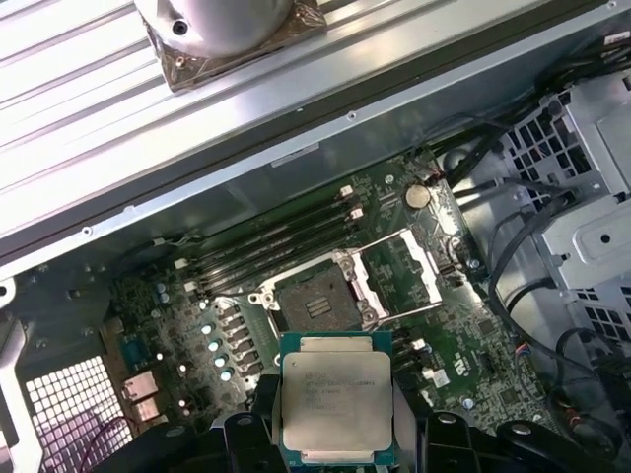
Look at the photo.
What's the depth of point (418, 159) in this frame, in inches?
13.2 inches
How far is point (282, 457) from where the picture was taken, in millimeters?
93 millimeters
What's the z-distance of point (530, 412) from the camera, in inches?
12.5 inches
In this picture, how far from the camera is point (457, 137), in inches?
13.7 inches
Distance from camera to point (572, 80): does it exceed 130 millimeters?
yep
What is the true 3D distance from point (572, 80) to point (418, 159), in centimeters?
11.9 centimeters
